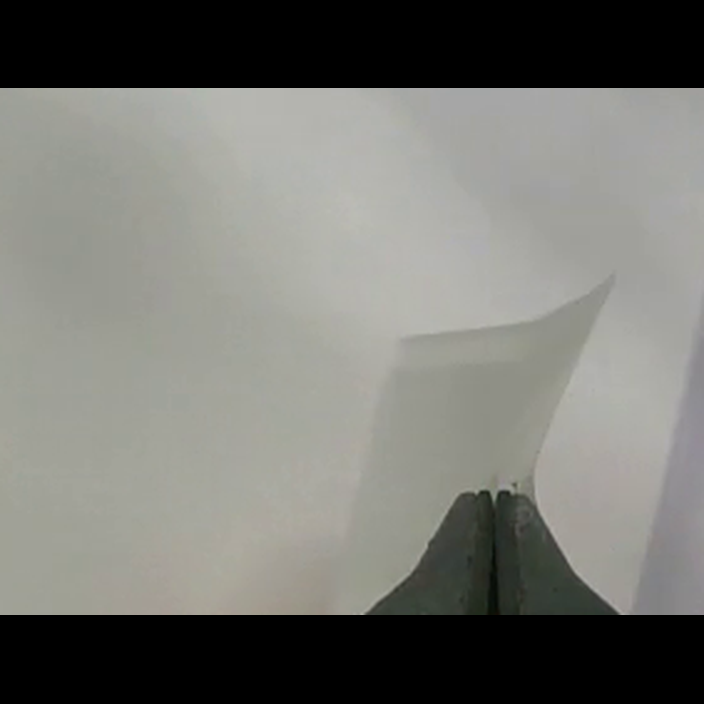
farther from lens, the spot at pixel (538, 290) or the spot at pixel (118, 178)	the spot at pixel (538, 290)
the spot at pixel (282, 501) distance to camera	52.1 centimeters
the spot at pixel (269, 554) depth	51.7 centimeters
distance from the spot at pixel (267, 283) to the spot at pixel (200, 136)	7.9 centimeters
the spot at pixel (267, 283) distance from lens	51.4 centimeters
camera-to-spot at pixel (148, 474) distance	47.2 centimeters
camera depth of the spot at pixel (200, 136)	48.9 centimeters
